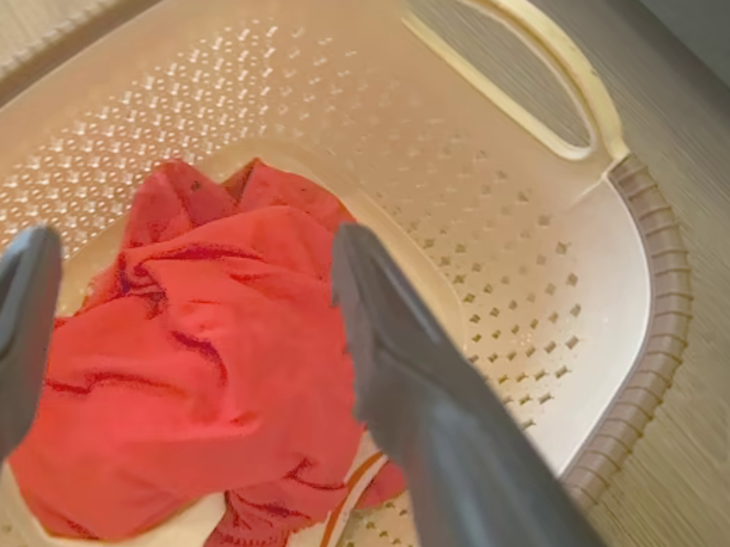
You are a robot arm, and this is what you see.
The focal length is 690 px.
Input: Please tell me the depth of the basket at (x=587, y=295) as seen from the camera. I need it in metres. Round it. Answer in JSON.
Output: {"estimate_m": 0.29}
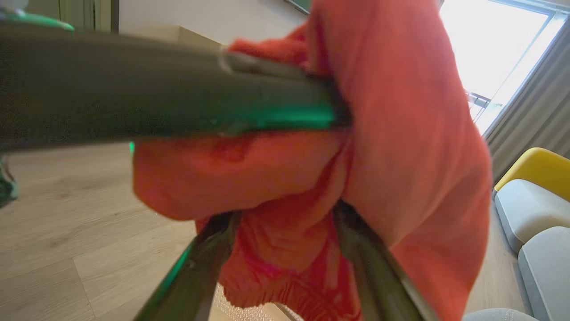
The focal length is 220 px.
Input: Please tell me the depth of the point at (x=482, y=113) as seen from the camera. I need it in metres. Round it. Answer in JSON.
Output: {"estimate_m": 2.72}
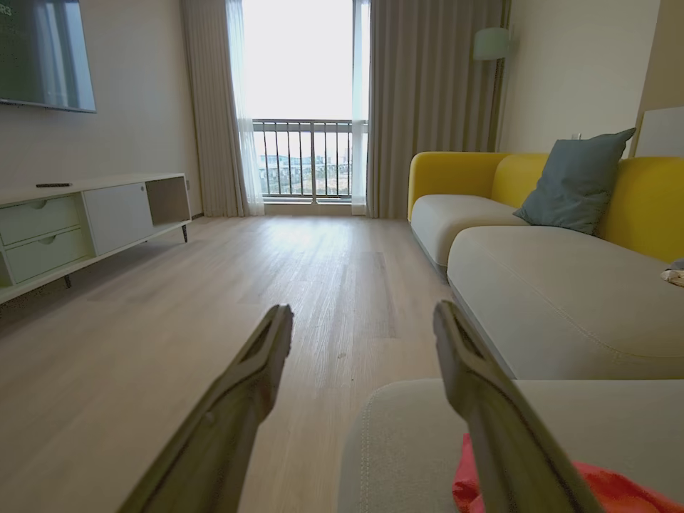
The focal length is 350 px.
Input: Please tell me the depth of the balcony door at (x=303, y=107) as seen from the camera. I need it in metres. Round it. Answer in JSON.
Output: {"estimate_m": 3.45}
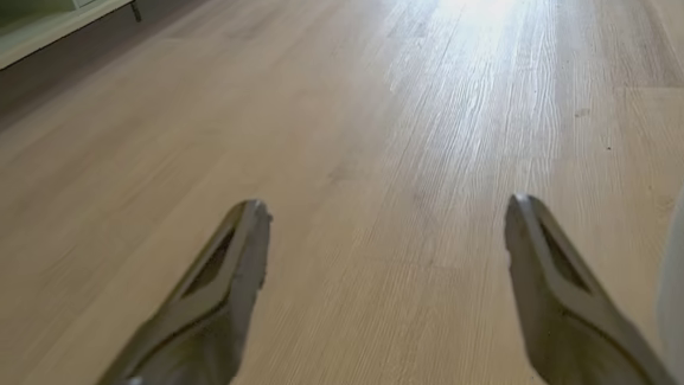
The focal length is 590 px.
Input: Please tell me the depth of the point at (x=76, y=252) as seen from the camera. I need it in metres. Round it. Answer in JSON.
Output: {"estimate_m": 0.99}
